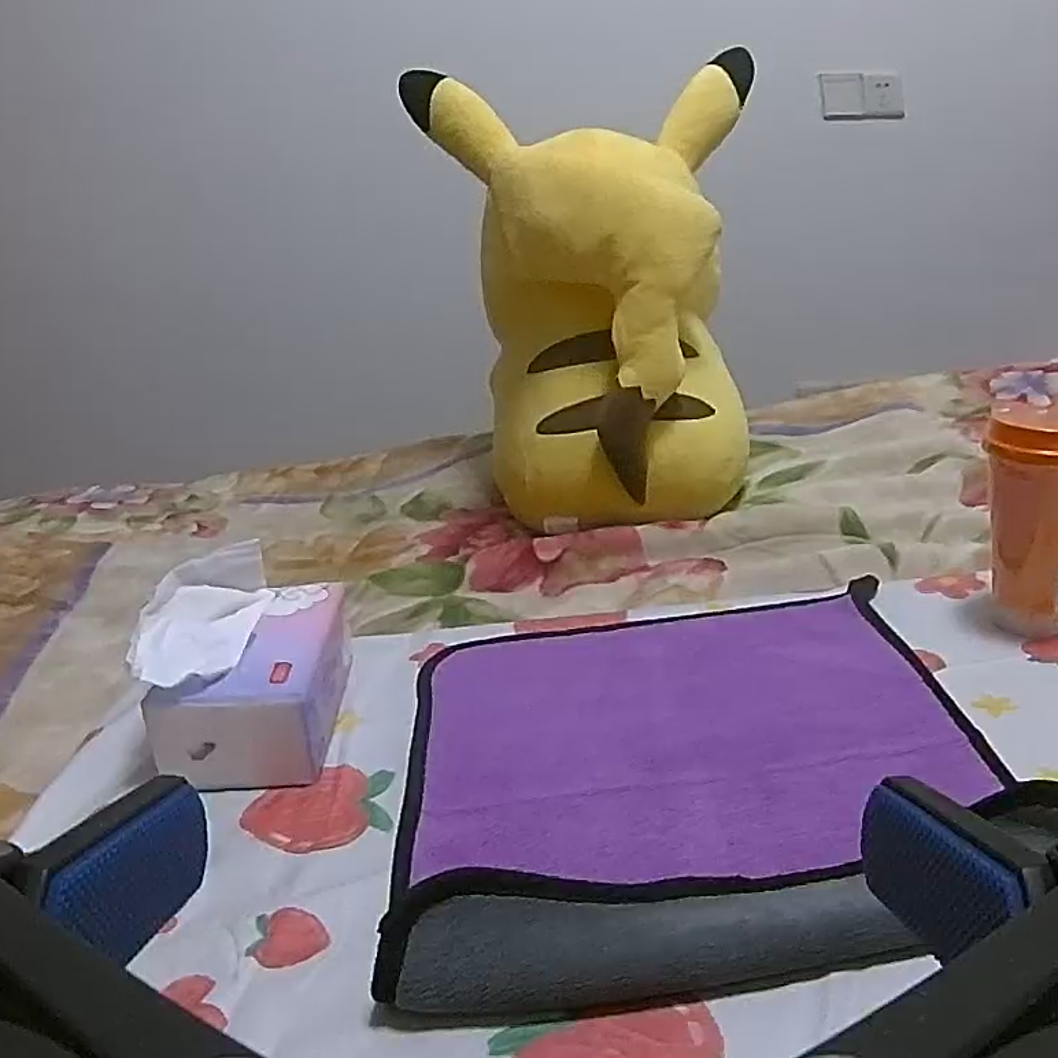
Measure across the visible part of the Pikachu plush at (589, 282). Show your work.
Real size ≈ 35.1 cm
Edge pixels: (579, 130), (605, 525)
Apparent size = √((605 - 579)² + (525 - 130)²) = 396 px
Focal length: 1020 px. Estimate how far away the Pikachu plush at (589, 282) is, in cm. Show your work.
Distance from the camera = focal length · real size / apparent size = 1020 · 35.1 / 396 = 90.4 cm
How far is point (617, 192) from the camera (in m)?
0.81
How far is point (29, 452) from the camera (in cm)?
185.8
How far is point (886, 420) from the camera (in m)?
1.10
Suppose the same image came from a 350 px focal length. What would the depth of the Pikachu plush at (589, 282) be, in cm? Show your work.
Distance from the camera = focal length · real size / apparent size = 350 · 35.1 / 396 = 31.0 cm
